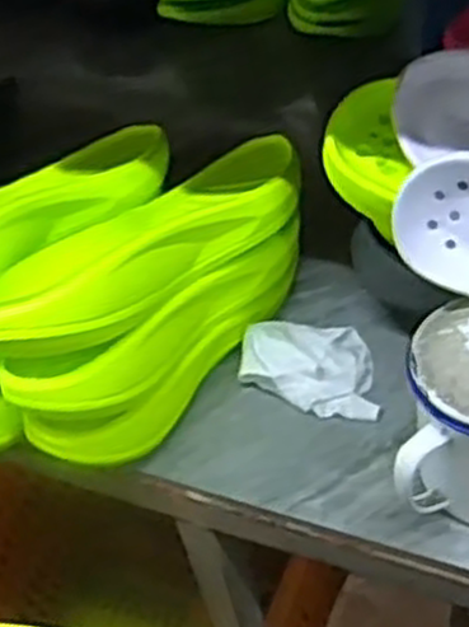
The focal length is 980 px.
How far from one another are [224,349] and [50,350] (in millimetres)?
139

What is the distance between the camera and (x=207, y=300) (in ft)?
2.101

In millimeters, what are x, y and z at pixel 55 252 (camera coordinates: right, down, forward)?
(-117, -39, 664)

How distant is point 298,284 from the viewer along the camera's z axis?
754 millimetres

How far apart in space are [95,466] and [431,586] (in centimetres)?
22.7

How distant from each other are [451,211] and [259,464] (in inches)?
8.19

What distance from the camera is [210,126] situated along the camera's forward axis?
3.788ft

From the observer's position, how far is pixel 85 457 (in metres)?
0.632

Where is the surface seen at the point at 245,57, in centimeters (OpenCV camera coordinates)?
(1.4, -27.6, 109.1)

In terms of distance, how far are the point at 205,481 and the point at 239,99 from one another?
23.65 inches

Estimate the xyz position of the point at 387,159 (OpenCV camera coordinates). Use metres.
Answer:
(0.093, -0.093, 0.600)

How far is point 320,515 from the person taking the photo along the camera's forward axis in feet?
1.939

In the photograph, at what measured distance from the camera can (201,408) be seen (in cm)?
67.4

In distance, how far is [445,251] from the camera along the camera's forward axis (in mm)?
545

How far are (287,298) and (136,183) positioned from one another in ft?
0.456

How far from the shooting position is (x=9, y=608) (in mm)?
1383

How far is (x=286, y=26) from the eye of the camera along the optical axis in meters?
1.043

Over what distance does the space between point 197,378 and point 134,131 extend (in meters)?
0.228
